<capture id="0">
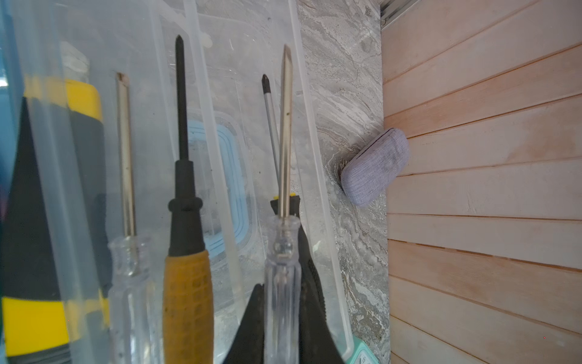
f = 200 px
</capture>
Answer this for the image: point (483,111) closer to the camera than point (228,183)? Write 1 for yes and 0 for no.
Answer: 0
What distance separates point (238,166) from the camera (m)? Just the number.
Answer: 0.237
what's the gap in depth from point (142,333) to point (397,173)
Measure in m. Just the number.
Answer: 0.238
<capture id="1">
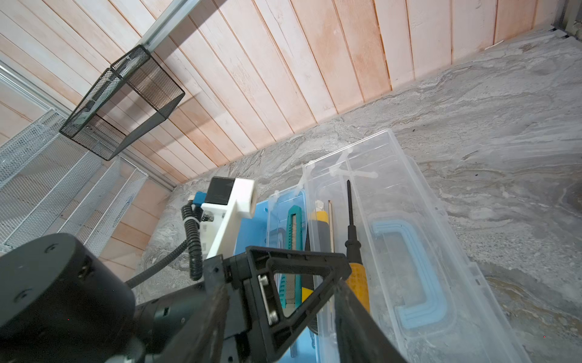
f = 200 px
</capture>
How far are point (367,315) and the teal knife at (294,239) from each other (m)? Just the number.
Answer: 0.237
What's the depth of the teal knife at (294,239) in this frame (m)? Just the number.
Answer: 0.305
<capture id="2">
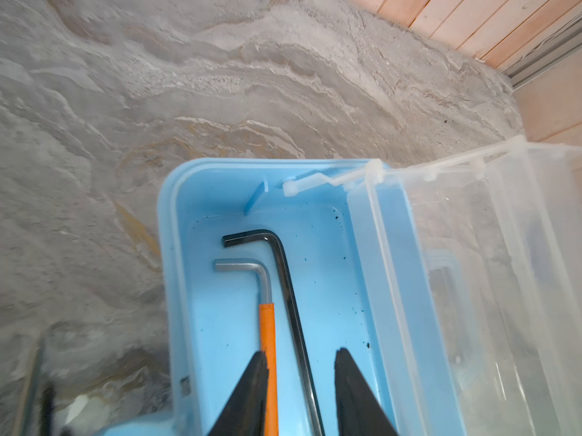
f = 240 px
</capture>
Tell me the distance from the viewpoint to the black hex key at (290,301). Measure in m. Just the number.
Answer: 0.190
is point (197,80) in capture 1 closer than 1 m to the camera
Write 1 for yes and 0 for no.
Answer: 1
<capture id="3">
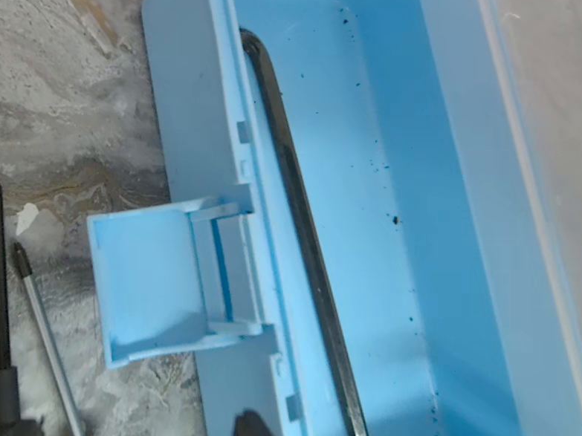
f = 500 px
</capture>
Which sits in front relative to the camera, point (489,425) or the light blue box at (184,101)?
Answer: light blue box at (184,101)
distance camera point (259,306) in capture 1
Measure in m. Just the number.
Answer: 0.131
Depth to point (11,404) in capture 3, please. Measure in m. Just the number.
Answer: 0.164
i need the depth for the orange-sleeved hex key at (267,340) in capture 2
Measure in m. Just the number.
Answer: 0.173
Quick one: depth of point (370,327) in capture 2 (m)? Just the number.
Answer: 0.213
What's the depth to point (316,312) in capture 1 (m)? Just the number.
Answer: 0.138
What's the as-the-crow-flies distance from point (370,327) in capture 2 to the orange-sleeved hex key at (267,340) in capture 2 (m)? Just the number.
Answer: 0.097
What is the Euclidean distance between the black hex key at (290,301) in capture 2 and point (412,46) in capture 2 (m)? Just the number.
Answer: 0.376
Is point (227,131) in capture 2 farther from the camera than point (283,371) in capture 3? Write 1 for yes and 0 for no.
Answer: 1
